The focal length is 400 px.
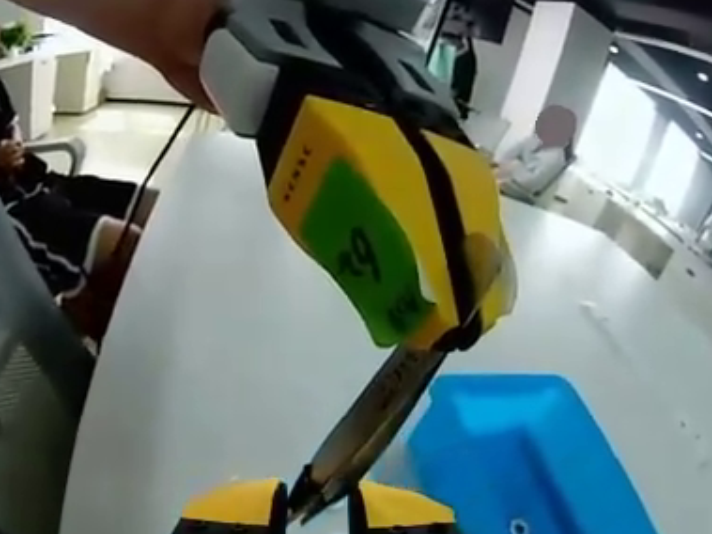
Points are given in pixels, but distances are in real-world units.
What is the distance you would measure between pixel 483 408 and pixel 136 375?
214 millimetres

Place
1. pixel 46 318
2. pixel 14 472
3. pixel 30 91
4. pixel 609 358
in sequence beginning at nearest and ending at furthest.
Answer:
pixel 14 472 → pixel 46 318 → pixel 609 358 → pixel 30 91

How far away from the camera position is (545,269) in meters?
0.59

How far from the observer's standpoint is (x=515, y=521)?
184 millimetres

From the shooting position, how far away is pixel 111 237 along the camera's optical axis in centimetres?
58.9

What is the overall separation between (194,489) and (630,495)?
244 mm

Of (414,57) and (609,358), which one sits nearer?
(414,57)

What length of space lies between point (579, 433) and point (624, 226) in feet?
9.68

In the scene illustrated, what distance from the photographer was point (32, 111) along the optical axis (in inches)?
82.61

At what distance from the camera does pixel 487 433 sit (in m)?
0.24

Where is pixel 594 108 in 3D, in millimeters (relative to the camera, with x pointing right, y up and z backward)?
(2765, 1877, -3729)

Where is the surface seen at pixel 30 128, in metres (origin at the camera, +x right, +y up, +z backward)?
(-2.414, 1.145, -2.143)

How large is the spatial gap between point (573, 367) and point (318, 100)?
0.40 meters

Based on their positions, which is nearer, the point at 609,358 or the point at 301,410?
the point at 301,410

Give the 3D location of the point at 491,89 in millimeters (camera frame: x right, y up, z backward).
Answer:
(1518, 1981, -3928)

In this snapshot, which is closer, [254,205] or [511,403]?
[511,403]

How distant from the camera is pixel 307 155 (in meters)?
0.07

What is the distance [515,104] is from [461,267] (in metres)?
4.54

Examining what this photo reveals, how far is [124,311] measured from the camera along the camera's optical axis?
246 millimetres

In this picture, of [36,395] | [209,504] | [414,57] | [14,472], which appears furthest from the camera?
[36,395]

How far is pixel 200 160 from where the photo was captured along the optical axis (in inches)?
21.15

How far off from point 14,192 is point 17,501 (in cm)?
74.8

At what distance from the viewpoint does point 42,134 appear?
238.8 cm
